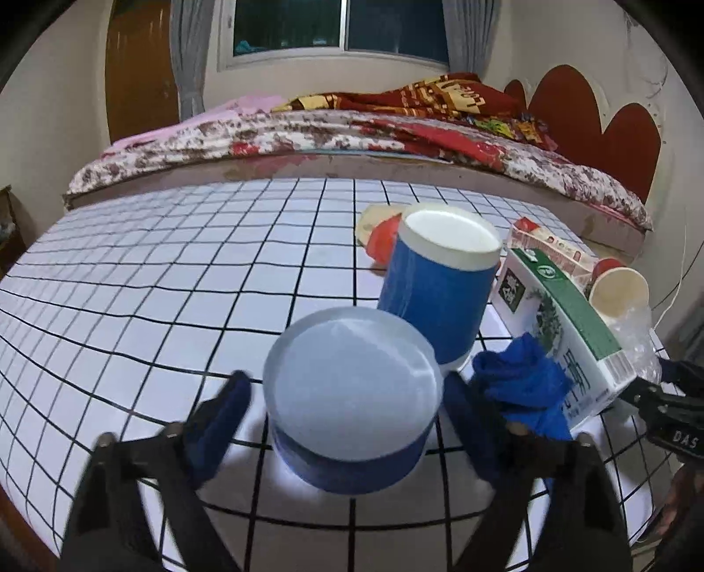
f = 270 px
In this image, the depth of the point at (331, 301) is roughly 7.9 inches.
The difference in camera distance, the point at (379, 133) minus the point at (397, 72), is -35.0 inches.
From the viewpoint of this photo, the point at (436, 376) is 3.7 inches away.
